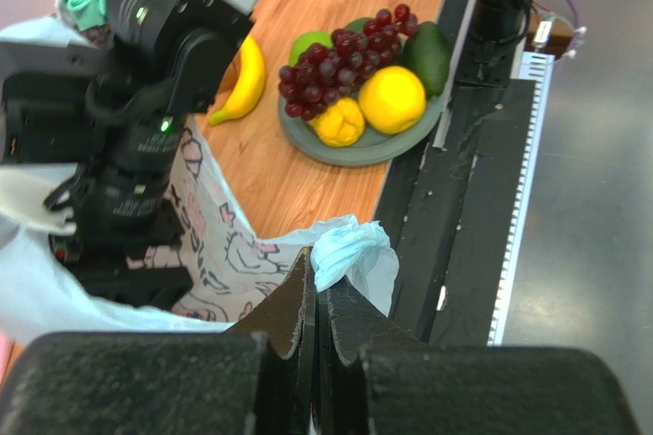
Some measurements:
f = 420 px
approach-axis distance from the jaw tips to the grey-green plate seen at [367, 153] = 305 mm.
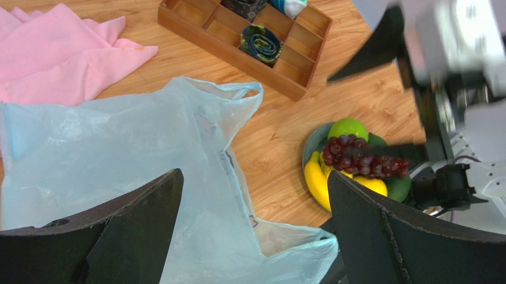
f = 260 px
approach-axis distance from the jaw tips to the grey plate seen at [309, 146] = 263 mm.
